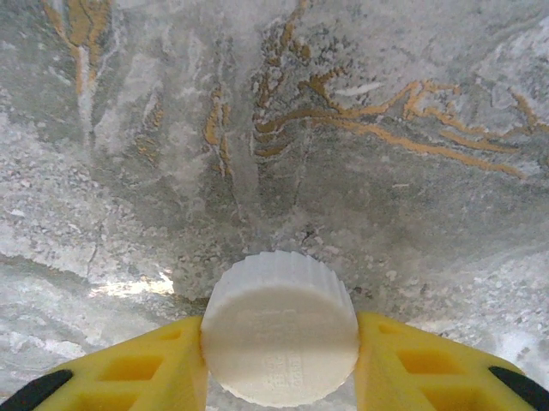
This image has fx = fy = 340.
distance camera the surface at (533,67)
=> 74 mm
Is the marble table at (129,288) less than 40 mm from the camera? Reply YES or NO.
=> NO
Give me the depth of the white cap at (280,337).
=> 82 mm
Which one's nearer, the surface at (477,247) or the surface at (183,360)?
=> the surface at (183,360)
Is it the case that the surface at (509,348) is closer to the camera than the surface at (382,86)? Reply YES or NO.
=> NO
Determine the distance from the white cap at (280,337) to the marble table at (129,288).
=> 47 mm
For this image, determine the depth of the surface at (131,57).
=> 76 mm
distance camera the surface at (434,158)
=> 82 mm
